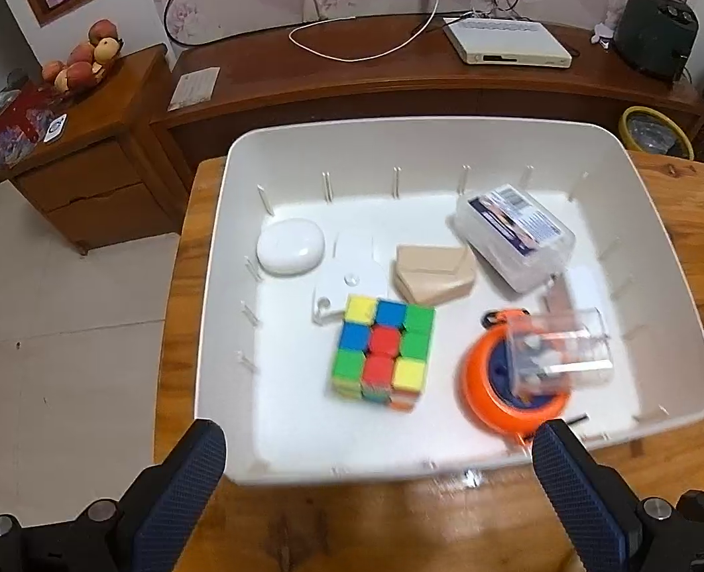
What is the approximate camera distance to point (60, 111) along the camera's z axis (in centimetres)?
81.3

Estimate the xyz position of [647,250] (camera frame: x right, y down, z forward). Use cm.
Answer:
(21.4, -3.0, 23.8)

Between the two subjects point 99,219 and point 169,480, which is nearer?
point 169,480

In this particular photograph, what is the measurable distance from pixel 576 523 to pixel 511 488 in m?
0.185

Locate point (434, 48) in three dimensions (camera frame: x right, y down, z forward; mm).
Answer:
(208, -638, 935)

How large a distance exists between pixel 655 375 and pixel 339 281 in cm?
24.4

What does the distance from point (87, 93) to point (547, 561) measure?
4.213ft

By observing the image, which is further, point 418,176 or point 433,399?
point 418,176

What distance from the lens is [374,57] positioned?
92.3cm

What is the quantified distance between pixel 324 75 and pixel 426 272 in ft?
2.639

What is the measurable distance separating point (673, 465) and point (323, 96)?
95.6 cm

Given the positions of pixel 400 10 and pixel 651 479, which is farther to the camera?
pixel 400 10

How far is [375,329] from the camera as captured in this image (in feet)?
0.766

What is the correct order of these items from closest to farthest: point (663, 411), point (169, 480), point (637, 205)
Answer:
point (169, 480) → point (663, 411) → point (637, 205)

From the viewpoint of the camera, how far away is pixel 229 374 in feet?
0.764

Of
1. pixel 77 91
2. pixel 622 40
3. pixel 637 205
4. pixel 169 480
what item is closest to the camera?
pixel 169 480

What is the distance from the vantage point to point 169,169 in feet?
3.267

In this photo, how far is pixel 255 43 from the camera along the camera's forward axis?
1025 millimetres

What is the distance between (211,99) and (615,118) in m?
1.121

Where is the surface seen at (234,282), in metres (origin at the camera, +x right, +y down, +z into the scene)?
(-0.077, -0.003, 0.259)

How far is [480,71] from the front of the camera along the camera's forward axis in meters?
0.878

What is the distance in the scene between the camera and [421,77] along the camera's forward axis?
2.849ft

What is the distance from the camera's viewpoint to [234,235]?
266mm
